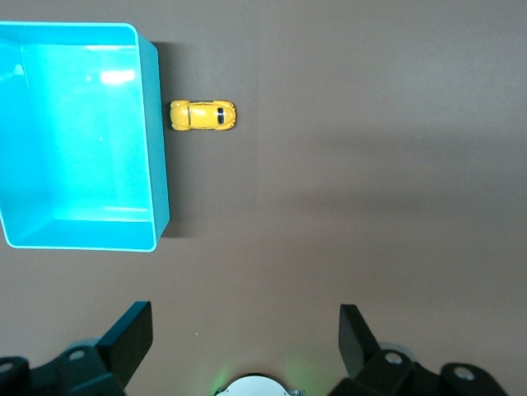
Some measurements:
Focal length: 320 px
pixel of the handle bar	not in frame
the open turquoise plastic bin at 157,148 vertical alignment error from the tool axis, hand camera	up: 115 millimetres
